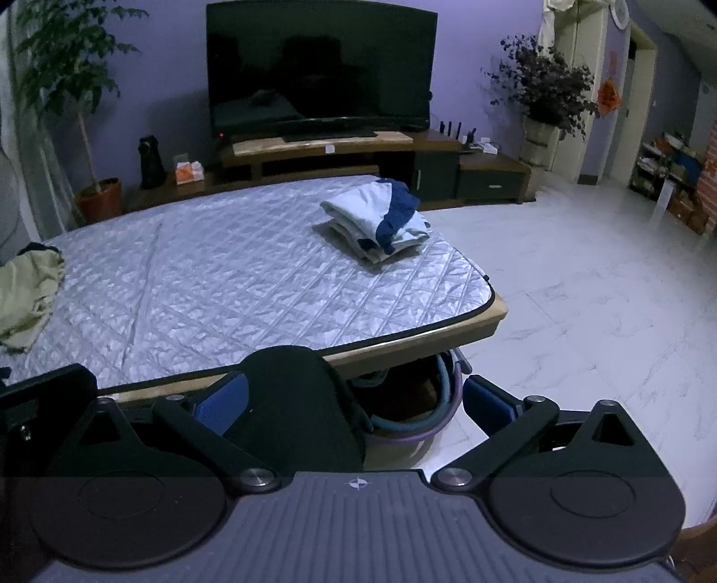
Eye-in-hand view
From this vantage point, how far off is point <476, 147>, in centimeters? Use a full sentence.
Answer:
From where the picture was taken, point <476, 147> is about 205.0 cm away.
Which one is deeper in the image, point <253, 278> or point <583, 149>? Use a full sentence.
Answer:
Between point <583, 149> and point <253, 278>, the one lying at greater depth is point <583, 149>.
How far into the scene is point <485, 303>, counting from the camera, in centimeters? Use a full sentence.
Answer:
Point <485, 303> is at a depth of 59.1 cm.
